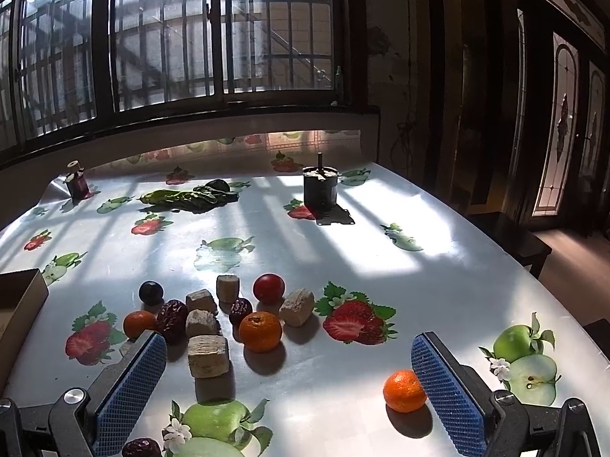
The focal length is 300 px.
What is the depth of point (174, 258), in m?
0.37
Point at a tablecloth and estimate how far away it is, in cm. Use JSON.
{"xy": [390, 261], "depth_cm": 35.0}
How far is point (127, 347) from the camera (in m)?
0.23
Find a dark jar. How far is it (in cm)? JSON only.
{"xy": [78, 184], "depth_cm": 62.1}
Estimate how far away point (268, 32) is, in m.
1.21
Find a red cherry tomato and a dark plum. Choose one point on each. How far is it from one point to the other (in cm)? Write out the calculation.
Red cherry tomato: pixel (269, 288), depth ~ 28.3 cm
Dark plum: pixel (151, 292), depth ~ 28.6 cm
Gap in the image plane ~ 12.5 cm
Depth gap = 28.6 - 28.3 = 0.3 cm
Total distance = sqrt(gap in the image plane**2 + depth gap**2) = sqrt(12.5**2 + 0.3**2) = 12.5 cm
